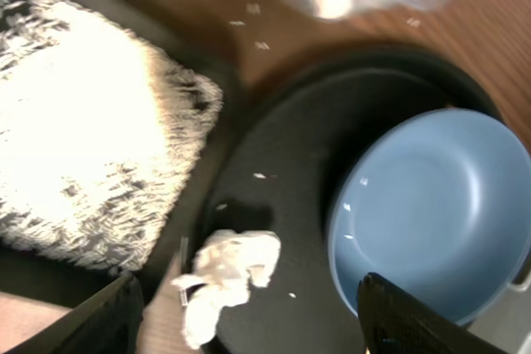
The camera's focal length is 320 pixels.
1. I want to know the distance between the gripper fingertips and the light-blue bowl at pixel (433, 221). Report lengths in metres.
approximately 0.307 m
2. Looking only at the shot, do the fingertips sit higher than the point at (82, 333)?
yes
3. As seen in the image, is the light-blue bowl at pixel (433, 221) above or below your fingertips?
above
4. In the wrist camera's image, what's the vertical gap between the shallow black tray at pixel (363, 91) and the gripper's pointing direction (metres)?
up 0.018 m
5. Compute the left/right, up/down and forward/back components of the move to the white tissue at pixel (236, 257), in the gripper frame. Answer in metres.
left 0.010 m; down 0.087 m; forward 0.120 m
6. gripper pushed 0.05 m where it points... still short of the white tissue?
yes
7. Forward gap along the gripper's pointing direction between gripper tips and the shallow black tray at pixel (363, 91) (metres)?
approximately 0.212 m
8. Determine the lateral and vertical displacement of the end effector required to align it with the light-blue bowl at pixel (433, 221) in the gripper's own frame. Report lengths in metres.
right 0.193 m; down 0.116 m
